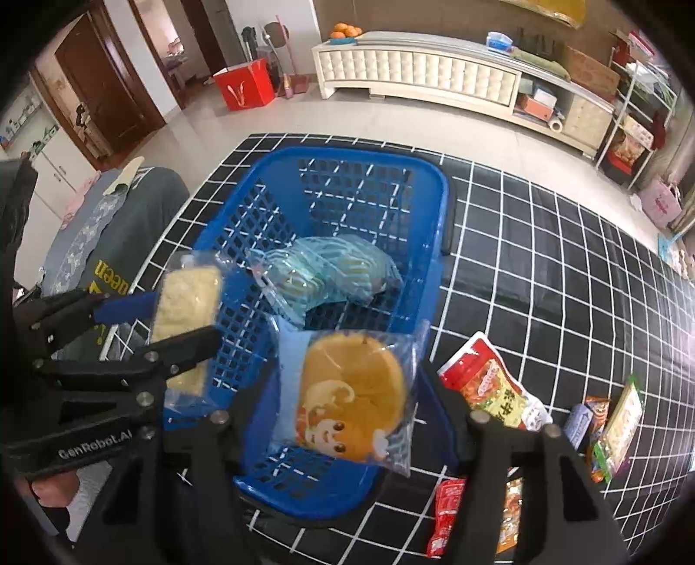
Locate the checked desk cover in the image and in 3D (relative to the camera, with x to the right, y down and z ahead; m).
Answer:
[542, 260], at (0.248, -0.044, 0.272)

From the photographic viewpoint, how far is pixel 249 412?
0.077 meters

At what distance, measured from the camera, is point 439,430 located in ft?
0.253

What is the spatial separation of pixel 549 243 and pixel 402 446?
0.341 metres

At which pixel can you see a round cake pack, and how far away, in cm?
(352, 393), 9.5 cm

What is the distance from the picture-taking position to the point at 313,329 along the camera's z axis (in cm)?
27.5

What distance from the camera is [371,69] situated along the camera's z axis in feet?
3.512

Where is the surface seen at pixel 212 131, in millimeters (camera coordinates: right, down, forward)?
(-957, -1151, 1434)

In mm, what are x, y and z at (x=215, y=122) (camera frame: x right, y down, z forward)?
(-997, -1288, 1499)

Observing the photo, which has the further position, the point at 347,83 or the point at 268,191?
the point at 347,83

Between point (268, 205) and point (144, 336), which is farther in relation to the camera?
point (144, 336)

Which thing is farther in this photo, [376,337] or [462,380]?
[462,380]

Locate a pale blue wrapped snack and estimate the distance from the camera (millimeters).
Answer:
(329, 270), 231 millimeters

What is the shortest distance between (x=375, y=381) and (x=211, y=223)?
17.7 centimetres

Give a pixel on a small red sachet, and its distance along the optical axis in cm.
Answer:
(447, 512), 17.5 cm

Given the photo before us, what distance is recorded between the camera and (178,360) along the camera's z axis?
0.330ft

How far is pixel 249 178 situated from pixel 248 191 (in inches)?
0.49

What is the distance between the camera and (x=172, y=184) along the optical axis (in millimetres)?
568

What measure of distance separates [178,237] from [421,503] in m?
0.495

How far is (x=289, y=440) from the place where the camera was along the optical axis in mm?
97

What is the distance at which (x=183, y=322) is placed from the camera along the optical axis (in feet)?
0.446
